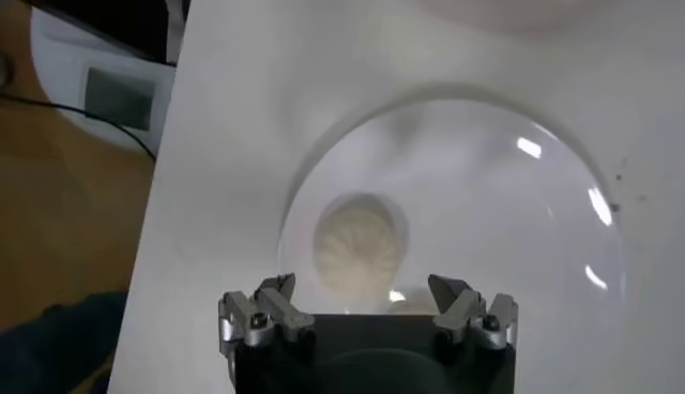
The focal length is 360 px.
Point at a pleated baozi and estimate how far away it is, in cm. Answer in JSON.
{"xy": [359, 245], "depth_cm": 33.6}
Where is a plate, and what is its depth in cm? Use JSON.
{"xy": [502, 202], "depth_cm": 33.6}
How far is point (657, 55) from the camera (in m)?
0.341
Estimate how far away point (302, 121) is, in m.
0.341
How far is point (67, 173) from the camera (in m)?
1.125
